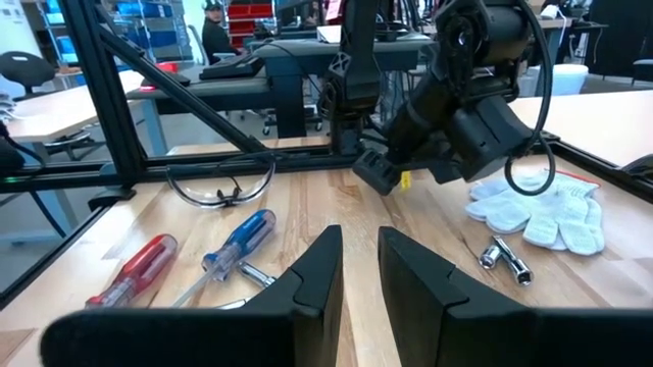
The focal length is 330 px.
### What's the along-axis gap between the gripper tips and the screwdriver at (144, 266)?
6.7 inches

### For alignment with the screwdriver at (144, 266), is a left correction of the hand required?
yes

